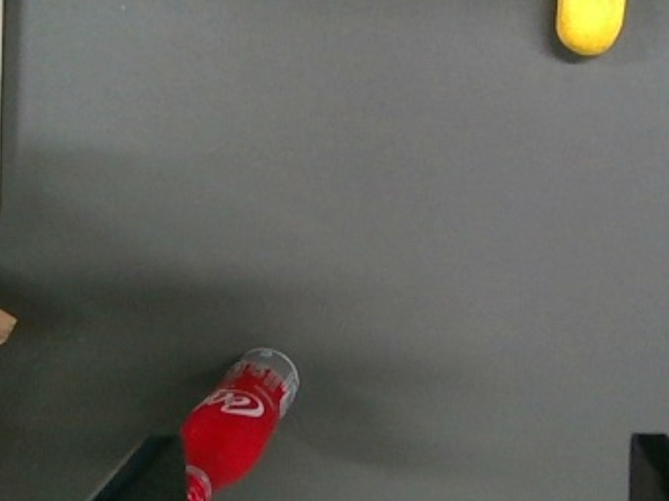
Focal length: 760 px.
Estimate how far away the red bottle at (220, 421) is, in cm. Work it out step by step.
Real size ~ 5.1 cm
Endpoints: (200, 403), (259, 457)
Size in the image = sqrt((259 - 200)**2 + (457 - 403)**2) = 80 px
Distance = focal length * real size / size in the image = 760 * 5.1 / 80 = 48.4 cm
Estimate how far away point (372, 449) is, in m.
0.59
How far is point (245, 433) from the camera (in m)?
0.47
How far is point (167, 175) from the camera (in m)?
0.57
